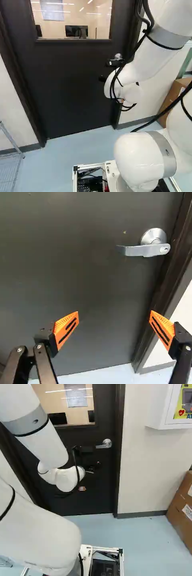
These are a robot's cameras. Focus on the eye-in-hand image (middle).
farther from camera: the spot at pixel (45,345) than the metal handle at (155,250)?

nope

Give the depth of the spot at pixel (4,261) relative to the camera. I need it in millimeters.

Roughly 320 mm from the viewpoint.

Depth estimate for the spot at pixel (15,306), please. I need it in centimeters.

It's about 41.4 cm away.

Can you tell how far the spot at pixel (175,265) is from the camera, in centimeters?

It's roughly 27.3 cm from the lens.

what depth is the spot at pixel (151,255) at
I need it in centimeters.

About 24.1 cm.

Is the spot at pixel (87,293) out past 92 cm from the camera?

nope

